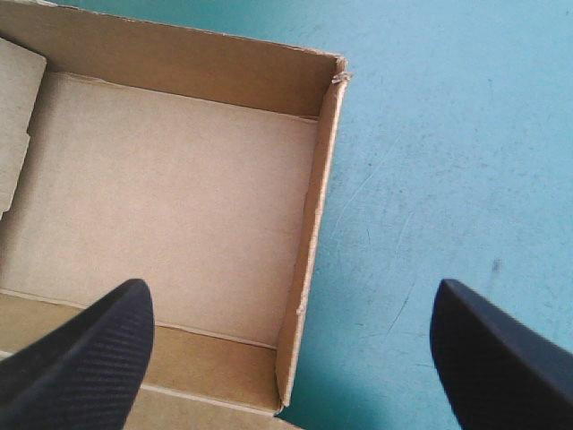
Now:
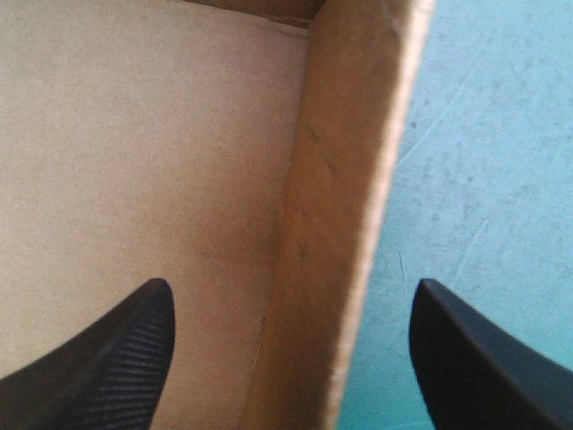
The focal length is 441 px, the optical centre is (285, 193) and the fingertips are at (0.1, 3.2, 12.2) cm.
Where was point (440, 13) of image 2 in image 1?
[378, 115]
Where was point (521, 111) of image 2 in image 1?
[422, 158]
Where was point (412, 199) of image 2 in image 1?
[371, 201]
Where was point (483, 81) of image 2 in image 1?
[402, 144]
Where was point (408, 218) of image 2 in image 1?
[370, 211]
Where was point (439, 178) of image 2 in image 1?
[384, 191]
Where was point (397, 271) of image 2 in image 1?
[367, 240]
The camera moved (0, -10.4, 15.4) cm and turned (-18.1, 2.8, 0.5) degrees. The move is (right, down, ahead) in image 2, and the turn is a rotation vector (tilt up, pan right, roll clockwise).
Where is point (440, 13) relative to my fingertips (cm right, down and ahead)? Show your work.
In image 1: (378, 115)
Lens distortion: small
Without the rotation = (378, 115) rotated by (18.1, -2.8, -0.5) degrees = (364, -42)
Shift in x = 364 - 440 = -76 px
Pixels from centre = 364 - 285 = 79 px
Depth = (focal length * move right - pixels from centre * move ahead) / shift = (441 * 0 - 79 * 15.4) / (-76) = (0 - 1216.6) / (-76) = -1216.6 / (-76) = 16.0 cm
Right of the camera = (x - centre x) * depth / focal length = (440 - 285) * 16.0 / 441 = 5.6 cm
Down from the camera = (y - centre y) * depth / focal length = (13 - 193) * 16.0 / 441 = -6.5 cm
From the fingertips = (right, down, depth) - fingertips = (5.6, -6.5, 16.0) - (0.1, 3.2, 12.2) = (5.5, -9.7, 3.8) cm
Between the fingers? no
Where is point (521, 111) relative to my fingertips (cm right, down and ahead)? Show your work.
In image 1: (422, 158)
Lens distortion: small
Without the rotation = (422, 158) rotated by (18.1, -2.8, -0.5) degrees = (407, 9)
Shift in x = 407 - 521 = -114 px
Pixels from centre = 407 - 285 = 122 px
Depth = (focal length * move right - pixels from centre * move ahead) / shift = (441 * 0 - 122 * 15.4) / (-114) = (0 - 1878.8) / (-114) = -1878.8 / (-114) = 16.5 cm
Right of the camera = (x - centre x) * depth / focal length = (521 - 285) * 16.5 / 441 = 8.8 cm
Down from the camera = (y - centre y) * depth / focal length = (111 - 193) * 16.5 / 441 = -3.1 cm
From the fingertips = (right, down, depth) - fingertips = (8.8, -3.1, 16.5) - (0.1, 3.2, 12.2) = (8.7, -6.3, 4.3) cm
Between the fingers? no
